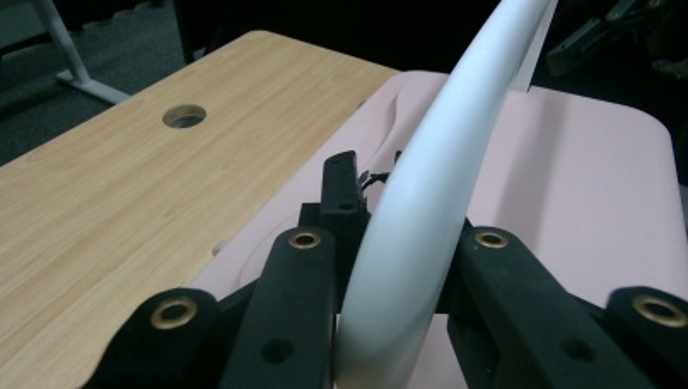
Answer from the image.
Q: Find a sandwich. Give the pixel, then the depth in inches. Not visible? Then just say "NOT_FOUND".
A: NOT_FOUND
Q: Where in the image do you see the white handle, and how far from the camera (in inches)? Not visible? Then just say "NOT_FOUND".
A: 432,193, 2.9 inches
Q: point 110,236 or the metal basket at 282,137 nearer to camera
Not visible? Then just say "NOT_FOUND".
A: NOT_FOUND
